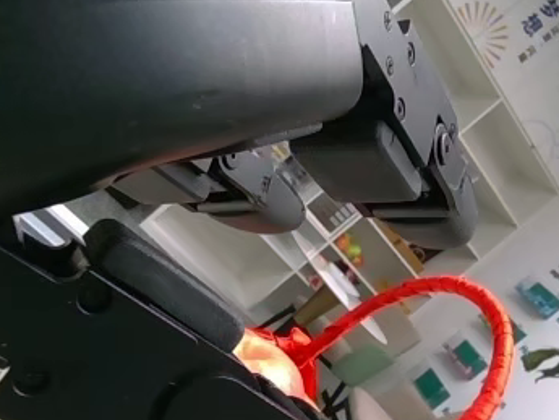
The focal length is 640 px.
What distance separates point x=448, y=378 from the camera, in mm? 3573
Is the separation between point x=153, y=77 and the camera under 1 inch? nope
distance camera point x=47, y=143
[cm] 6.5
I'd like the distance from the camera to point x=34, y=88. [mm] 63
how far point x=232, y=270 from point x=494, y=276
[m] 1.640
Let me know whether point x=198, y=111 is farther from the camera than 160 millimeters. nope
